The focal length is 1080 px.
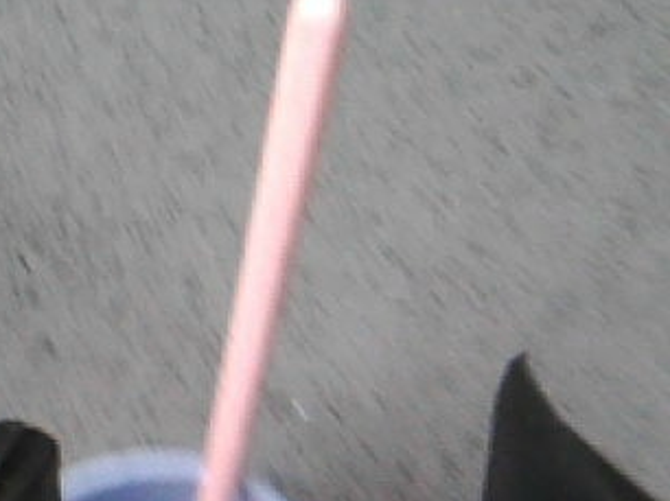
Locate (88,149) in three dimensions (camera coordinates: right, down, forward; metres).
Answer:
(-0.085, -0.035, 0.367)

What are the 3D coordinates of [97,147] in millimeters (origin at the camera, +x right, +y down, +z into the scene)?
(-82, -36, 368)

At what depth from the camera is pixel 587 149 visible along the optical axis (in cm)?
37.0

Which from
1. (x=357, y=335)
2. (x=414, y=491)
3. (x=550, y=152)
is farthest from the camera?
(x=550, y=152)

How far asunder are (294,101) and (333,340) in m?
0.19

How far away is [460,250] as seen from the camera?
35.2 centimetres

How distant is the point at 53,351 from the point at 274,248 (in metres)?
0.18

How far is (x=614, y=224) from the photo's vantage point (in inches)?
14.07

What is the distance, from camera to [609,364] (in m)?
0.34

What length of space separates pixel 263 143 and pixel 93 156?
59 millimetres

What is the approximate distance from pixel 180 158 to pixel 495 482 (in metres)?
0.27

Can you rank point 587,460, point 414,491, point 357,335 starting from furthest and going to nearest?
point 357,335
point 414,491
point 587,460

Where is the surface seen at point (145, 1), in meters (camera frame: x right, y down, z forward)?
(-0.071, -0.094, 0.397)

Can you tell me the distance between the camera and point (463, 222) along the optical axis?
1.171 feet

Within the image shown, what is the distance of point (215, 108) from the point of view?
14.78 inches

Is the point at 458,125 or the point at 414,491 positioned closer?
the point at 414,491

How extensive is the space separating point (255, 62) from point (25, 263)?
10.9 cm

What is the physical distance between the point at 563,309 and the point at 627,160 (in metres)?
0.06

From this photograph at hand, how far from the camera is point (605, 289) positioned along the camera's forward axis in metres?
0.35

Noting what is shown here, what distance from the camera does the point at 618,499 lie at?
3.68 inches

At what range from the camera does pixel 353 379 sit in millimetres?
332

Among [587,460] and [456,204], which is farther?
[456,204]

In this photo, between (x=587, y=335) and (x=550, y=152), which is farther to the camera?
(x=550, y=152)
